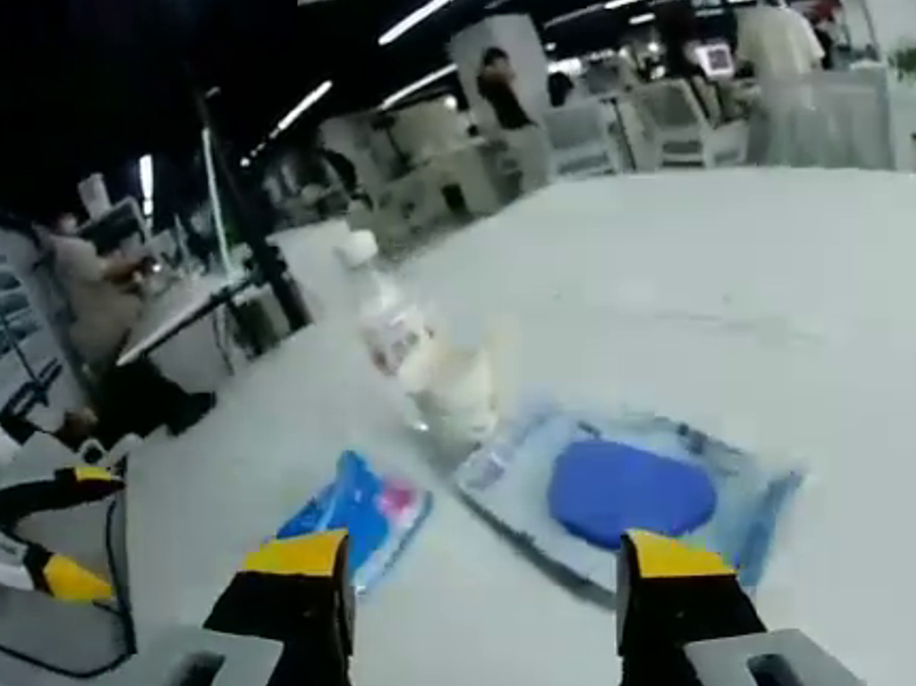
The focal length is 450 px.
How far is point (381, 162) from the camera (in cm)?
521.7
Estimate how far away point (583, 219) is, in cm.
78.6
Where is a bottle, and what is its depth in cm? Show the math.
Location: (392, 317)
Edge pixels: (364, 339), (426, 317)
Apparent size = sqrt((426 - 364)^2 + (339 - 317)^2) = 66 px
Actual size: about 5.2 cm
Distance = focal length * actual size / apparent size = 450 * 5.2 / 66 = 35.5 cm
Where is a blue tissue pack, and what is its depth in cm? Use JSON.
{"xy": [381, 508], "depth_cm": 31.0}
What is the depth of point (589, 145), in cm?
287.9
